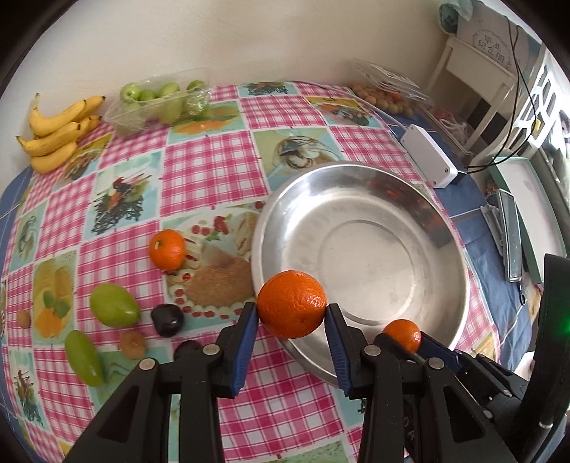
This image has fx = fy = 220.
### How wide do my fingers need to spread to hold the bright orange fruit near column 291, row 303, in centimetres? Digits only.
3.8

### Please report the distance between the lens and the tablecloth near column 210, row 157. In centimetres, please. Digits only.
24.6

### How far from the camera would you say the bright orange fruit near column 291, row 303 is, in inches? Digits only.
4.3

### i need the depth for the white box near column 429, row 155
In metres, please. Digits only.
0.272

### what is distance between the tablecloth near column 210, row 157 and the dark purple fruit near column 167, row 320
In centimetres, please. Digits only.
19.8

